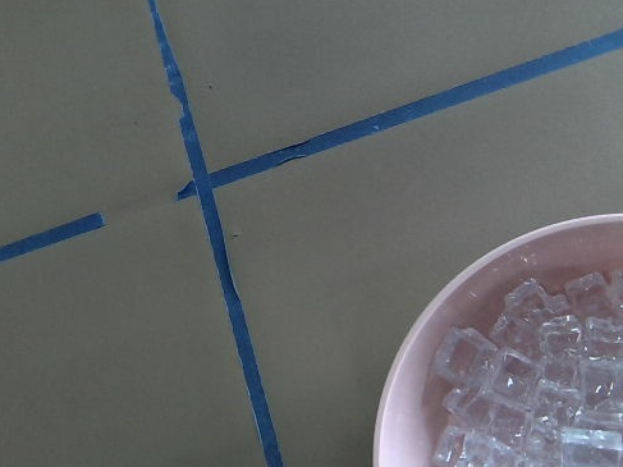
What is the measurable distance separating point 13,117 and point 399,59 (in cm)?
26.4

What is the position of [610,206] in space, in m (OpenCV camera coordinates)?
(0.166, -0.015, 0.320)

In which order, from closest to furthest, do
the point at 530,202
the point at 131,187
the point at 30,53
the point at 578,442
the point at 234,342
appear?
the point at 578,442 → the point at 530,202 → the point at 234,342 → the point at 131,187 → the point at 30,53

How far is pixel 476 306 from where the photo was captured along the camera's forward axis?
29.0 cm

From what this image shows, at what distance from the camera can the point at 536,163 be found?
33.2cm

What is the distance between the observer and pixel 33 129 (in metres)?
0.41

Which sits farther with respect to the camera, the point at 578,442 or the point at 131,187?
the point at 131,187

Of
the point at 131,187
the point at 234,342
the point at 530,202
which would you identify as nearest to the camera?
the point at 530,202

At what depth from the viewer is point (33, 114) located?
41.4 cm

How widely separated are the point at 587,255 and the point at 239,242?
201 mm

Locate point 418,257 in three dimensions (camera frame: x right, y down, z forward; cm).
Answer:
(6.3, 1.4, 34.3)

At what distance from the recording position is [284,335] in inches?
14.13

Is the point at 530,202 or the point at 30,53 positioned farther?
the point at 30,53

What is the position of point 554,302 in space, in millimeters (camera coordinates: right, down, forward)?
(122, 35, 290)

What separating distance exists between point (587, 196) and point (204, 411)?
0.26m

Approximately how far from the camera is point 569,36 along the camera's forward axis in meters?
0.33

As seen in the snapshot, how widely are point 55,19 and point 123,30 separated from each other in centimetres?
5.2

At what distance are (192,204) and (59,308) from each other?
114mm

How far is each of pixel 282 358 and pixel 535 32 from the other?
243mm

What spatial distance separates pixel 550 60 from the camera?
0.34 meters

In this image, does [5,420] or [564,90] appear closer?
[564,90]

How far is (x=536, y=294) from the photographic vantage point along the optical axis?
29.1 centimetres

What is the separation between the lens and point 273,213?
0.37 meters
